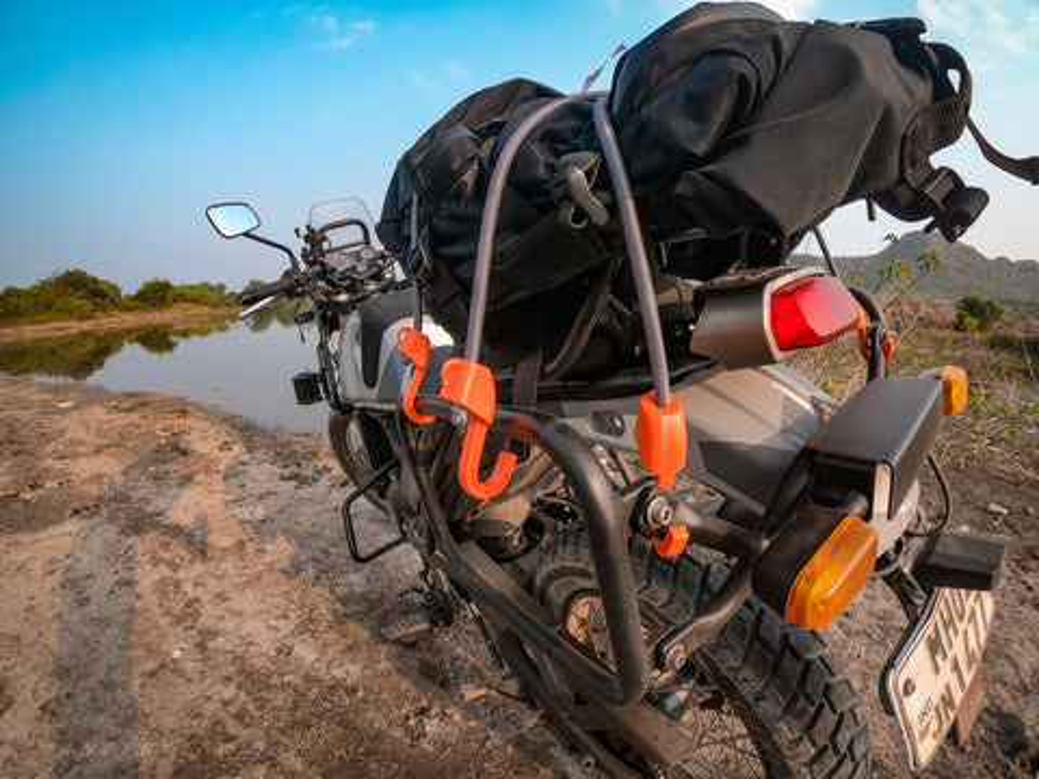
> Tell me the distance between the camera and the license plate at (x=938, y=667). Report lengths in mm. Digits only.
364
